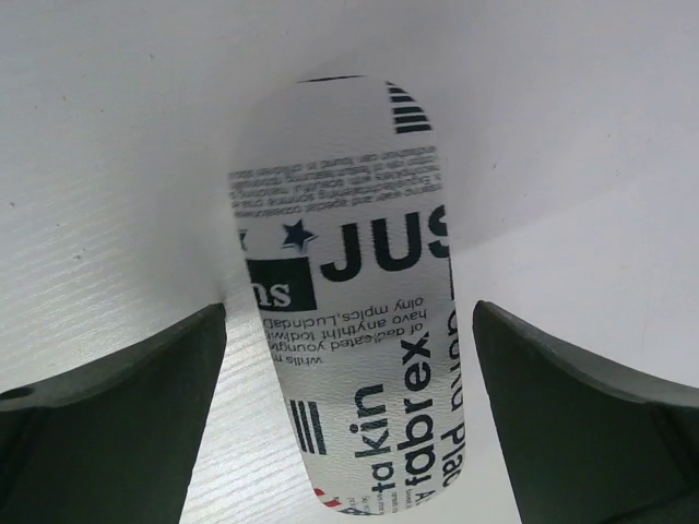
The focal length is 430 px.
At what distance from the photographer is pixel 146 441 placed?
9.4 centimetres

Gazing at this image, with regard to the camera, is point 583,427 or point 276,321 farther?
point 276,321

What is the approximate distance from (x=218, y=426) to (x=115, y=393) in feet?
0.301

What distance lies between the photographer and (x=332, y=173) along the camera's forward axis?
11.1 centimetres

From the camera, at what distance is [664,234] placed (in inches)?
7.79

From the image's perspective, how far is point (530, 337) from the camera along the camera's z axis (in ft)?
0.363

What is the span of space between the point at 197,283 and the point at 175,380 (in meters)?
0.044

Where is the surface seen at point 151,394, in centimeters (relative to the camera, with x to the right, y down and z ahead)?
(-4.5, 3.0, 9.6)

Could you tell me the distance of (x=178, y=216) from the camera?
0.137 m

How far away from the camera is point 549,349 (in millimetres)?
101

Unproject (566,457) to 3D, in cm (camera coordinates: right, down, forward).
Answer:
(4.4, 4.0, 8.6)

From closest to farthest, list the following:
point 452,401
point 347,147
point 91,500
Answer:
point 91,500 < point 347,147 < point 452,401

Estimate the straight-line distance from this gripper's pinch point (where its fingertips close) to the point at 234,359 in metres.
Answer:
0.046

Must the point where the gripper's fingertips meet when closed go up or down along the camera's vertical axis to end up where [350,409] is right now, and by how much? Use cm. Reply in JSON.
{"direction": "down", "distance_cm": 2.6}

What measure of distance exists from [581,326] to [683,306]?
6.4 cm

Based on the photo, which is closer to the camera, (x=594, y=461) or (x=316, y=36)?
(x=594, y=461)

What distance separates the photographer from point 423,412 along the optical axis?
130mm

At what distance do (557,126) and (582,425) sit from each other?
12.5 cm

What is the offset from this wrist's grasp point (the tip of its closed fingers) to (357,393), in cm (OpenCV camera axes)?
(0.4, 2.1, -2.5)

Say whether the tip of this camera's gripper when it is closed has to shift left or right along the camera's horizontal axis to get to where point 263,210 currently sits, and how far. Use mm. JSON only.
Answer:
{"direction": "left", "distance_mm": 21}

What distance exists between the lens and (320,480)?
0.137 meters

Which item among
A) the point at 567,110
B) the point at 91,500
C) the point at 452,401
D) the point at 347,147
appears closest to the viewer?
the point at 91,500

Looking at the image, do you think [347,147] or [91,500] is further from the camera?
[347,147]

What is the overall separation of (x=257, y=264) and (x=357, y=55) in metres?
0.075

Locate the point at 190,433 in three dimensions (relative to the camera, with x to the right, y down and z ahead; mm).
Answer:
(-45, 48, 118)

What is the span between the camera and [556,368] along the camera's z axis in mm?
90

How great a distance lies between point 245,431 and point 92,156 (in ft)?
0.371
